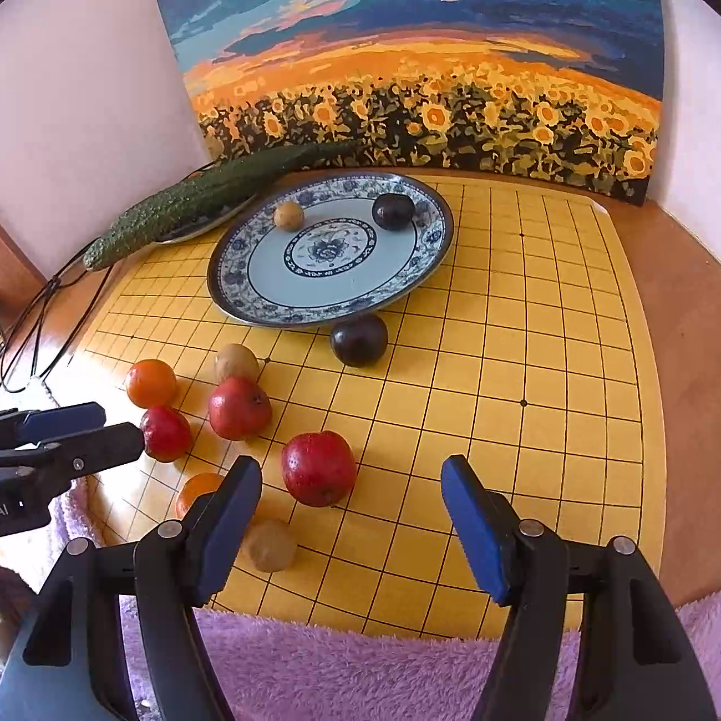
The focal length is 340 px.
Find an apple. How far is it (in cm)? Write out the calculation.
Position in the image: (316, 461)
Opposite edges: (282, 474), (355, 464)
Span in the image = sqrt((355 - 282)^2 + (474 - 464)^2) = 74 px
Physical span ≈ 2.9 cm
Distance = focal length * physical span / span in the image = 340 * 2.9 / 74 = 13.3 cm
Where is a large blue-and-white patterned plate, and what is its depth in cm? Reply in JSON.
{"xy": [338, 269], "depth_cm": 21.6}
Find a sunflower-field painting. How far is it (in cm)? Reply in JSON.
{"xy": [455, 98], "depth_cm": 21.9}
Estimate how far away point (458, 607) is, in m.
0.111
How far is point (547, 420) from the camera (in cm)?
14.4
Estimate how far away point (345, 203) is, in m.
0.257
